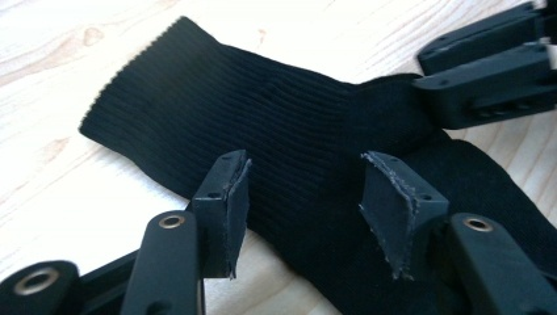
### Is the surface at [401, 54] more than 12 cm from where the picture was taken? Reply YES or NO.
YES

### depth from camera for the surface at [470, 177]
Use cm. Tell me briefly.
The camera sees the surface at [470, 177] at a depth of 10.1 cm.

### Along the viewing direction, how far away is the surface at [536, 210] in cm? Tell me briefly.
Measured from the camera, the surface at [536, 210] is 9.7 cm away.

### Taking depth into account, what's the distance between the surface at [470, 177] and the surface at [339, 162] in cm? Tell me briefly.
From the surface at [470, 177] to the surface at [339, 162] it is 4.7 cm.

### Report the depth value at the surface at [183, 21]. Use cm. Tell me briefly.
Relative to the camera, the surface at [183, 21] sits at a depth of 14.2 cm.

